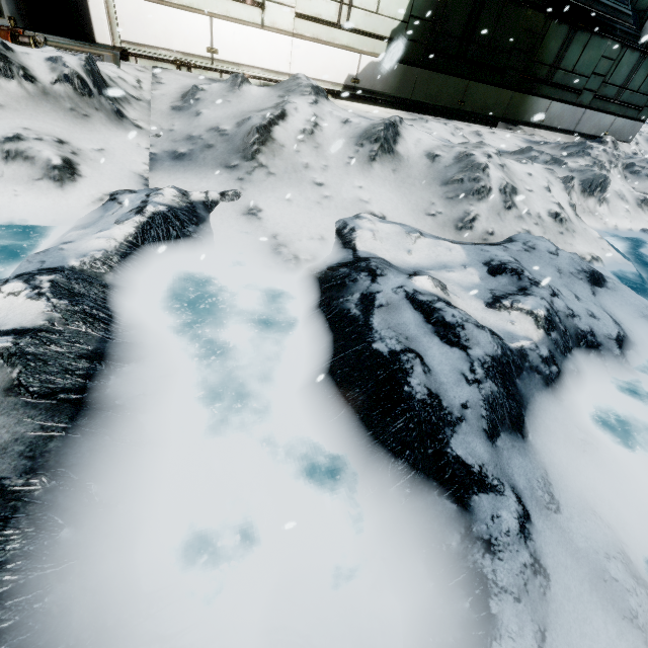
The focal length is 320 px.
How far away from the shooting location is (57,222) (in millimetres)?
3590

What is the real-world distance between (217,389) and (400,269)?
2.31m

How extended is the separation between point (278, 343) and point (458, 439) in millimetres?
1685

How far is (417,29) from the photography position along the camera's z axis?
830cm

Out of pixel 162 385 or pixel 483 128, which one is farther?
pixel 483 128

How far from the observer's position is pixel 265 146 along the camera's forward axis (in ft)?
16.4

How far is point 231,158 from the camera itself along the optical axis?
4.88 meters

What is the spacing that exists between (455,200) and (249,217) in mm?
3464

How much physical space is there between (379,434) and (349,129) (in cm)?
576

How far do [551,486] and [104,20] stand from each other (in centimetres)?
1037

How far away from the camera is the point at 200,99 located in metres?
5.89

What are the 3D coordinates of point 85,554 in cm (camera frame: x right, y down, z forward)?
(-115, 111, 156)

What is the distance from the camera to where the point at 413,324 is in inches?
108

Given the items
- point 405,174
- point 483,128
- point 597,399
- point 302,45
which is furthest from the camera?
point 483,128

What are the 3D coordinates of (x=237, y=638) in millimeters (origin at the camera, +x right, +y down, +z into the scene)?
(-414, 1505, 1551)

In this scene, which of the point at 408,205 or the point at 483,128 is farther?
the point at 483,128

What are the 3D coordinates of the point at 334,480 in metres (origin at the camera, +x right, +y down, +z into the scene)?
(0.07, 1.01, 2.10)

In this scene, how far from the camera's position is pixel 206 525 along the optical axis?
187 cm

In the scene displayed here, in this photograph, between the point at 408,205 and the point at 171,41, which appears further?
the point at 171,41

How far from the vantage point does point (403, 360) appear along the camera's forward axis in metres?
2.32

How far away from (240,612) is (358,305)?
2.20 metres

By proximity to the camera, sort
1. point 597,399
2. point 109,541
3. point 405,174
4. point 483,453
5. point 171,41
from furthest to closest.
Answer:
point 171,41 → point 405,174 → point 597,399 → point 483,453 → point 109,541

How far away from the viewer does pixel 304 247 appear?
401cm
